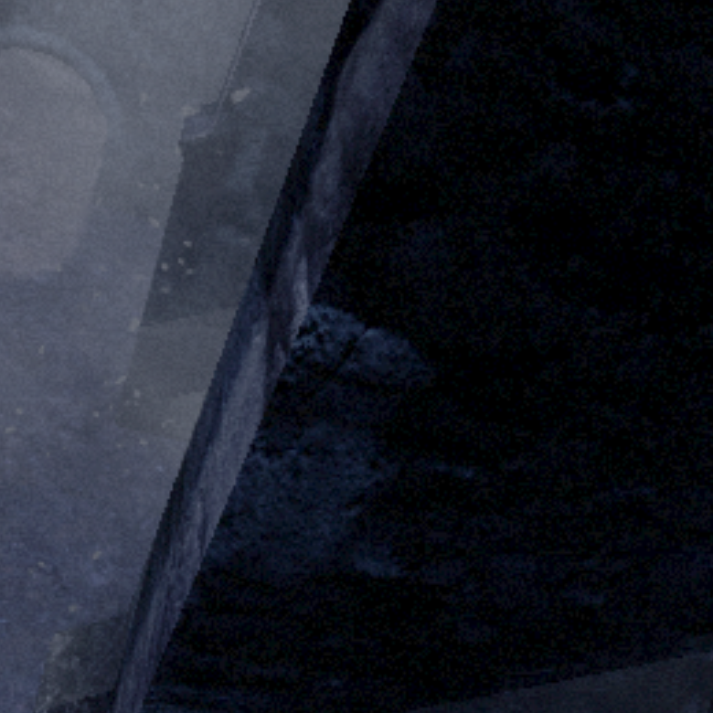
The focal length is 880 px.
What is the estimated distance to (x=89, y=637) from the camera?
2422mm

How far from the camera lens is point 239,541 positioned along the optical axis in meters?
1.46

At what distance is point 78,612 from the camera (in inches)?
207

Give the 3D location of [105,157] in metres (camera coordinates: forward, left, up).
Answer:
(9.12, 2.46, 1.96)

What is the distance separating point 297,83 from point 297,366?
14.5ft

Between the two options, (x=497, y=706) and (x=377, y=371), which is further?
(x=497, y=706)

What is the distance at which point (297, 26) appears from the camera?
5.18 meters

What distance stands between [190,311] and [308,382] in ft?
16.6

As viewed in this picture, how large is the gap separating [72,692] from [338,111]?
5.53 feet

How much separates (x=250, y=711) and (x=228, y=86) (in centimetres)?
435

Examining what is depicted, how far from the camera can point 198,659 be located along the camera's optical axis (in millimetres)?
1632

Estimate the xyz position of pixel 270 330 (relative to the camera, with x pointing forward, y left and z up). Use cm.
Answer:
(145, 14, 4)

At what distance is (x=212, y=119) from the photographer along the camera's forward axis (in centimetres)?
574

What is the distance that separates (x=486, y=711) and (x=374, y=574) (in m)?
0.52

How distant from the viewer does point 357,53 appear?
1370 millimetres

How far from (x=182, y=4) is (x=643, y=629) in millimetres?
7943

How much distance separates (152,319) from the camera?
6.22m

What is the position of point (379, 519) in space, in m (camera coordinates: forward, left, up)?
(1.45, -0.04, -0.28)

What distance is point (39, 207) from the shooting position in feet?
29.2
